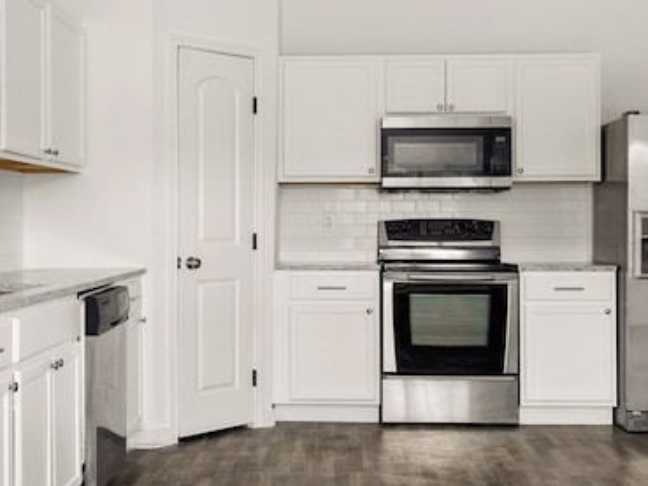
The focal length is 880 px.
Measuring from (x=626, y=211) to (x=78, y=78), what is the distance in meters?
3.00

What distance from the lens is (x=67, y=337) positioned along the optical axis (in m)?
3.20

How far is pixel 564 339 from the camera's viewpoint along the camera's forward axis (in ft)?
16.3

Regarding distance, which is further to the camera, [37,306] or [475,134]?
[475,134]

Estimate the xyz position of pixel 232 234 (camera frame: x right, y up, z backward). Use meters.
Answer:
(-0.50, 0.05, -4.80)

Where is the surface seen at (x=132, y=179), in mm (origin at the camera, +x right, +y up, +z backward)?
(-980, 324, -4475)

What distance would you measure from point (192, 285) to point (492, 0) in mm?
2680

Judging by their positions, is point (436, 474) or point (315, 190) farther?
point (315, 190)

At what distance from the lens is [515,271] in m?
4.95

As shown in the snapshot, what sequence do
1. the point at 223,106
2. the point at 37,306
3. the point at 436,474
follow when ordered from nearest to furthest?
the point at 37,306
the point at 436,474
the point at 223,106

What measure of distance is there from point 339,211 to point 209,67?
134 cm

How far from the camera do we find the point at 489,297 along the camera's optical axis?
4925mm

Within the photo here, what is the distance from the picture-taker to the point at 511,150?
510 centimetres

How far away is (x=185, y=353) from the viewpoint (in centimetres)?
458

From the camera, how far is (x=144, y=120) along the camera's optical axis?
4.46 meters

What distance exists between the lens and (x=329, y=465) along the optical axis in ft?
13.6

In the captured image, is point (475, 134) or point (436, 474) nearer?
point (436, 474)

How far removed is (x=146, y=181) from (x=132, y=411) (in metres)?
1.15

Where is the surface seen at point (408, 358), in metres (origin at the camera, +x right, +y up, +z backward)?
(0.47, -0.65, -4.95)

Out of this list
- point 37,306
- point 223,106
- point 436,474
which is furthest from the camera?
point 223,106

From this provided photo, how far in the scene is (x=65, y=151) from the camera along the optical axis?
4133 millimetres

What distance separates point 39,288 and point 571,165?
3248 mm

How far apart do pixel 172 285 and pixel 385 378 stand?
1317mm
